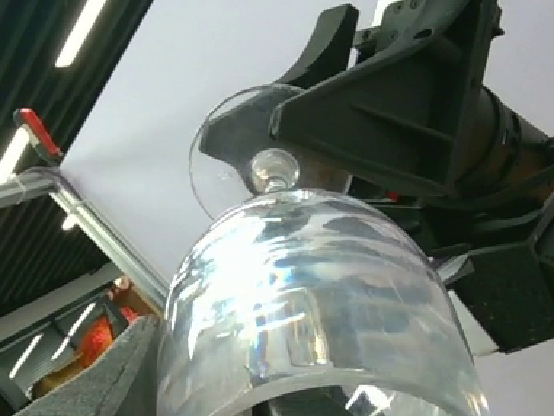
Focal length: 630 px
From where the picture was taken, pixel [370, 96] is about 25.9 centimeters away.
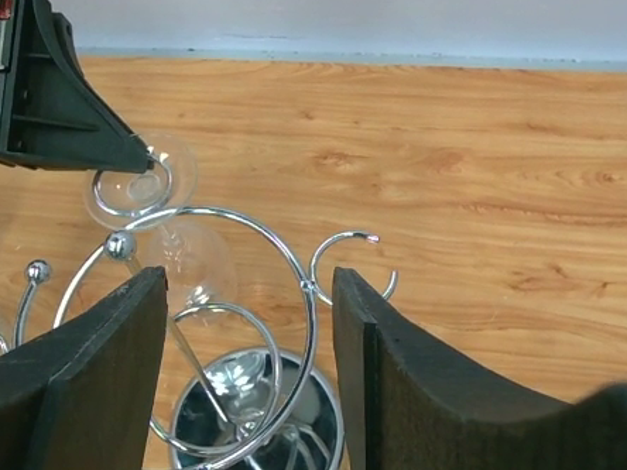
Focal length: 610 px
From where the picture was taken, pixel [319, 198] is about 63.0 centimeters away.
